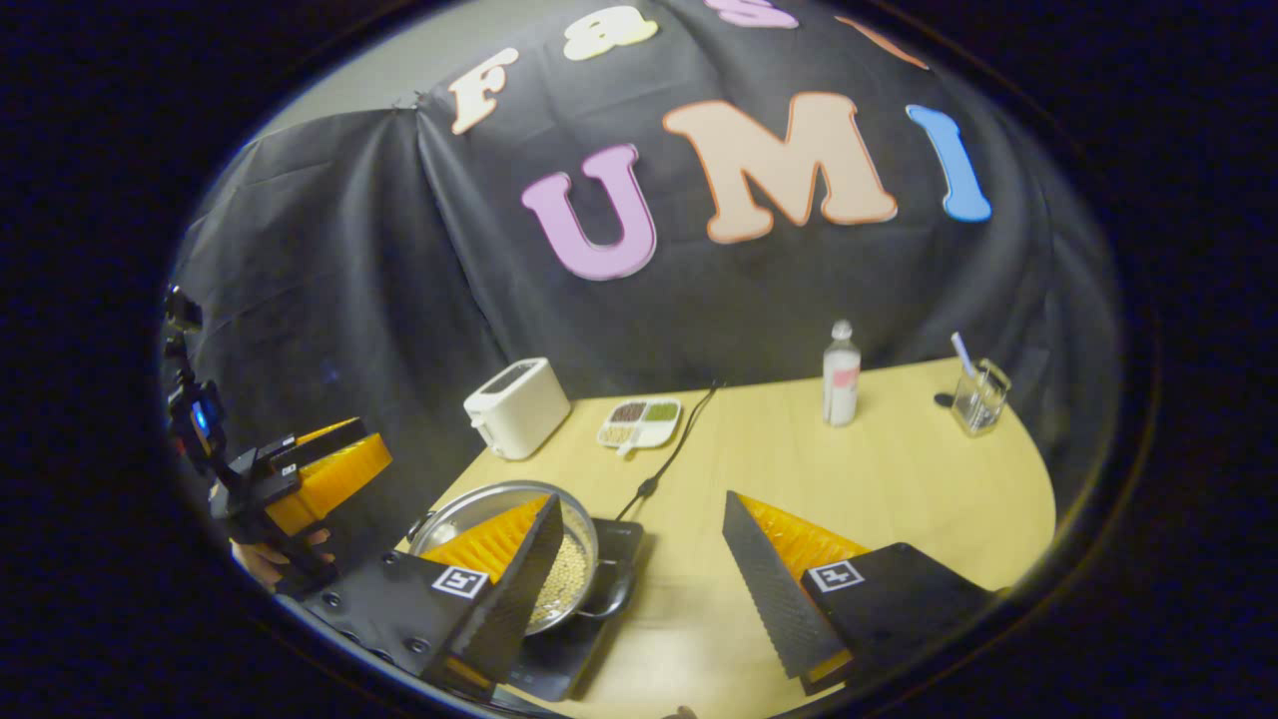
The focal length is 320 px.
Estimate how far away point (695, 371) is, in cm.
71.4
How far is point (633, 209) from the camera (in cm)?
55.4
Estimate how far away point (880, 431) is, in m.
0.414
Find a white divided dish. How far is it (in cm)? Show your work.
Pixel: (639, 422)
Edge pixels: (596, 435), (680, 415)
Span in the image = √((680 - 596)² + (435 - 415)²) = 86 px
Physical span ≈ 17.0 cm
Depth = focal length · physical span / span in the image = 320 · 17.0 / 86 = 63.3 cm
